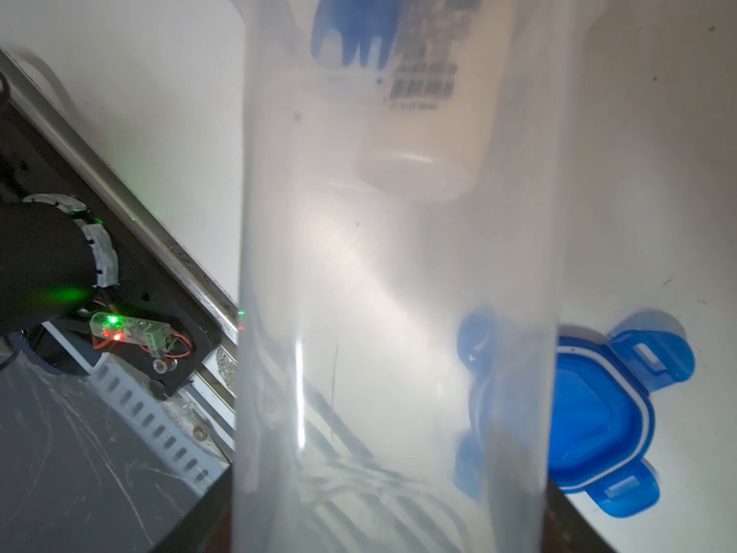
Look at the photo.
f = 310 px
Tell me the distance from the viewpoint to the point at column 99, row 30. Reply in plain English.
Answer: Close to 6.7 inches.
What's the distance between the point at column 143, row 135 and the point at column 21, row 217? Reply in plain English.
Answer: It's about 2.8 inches.
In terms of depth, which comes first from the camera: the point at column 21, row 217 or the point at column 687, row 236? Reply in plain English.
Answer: The point at column 687, row 236.
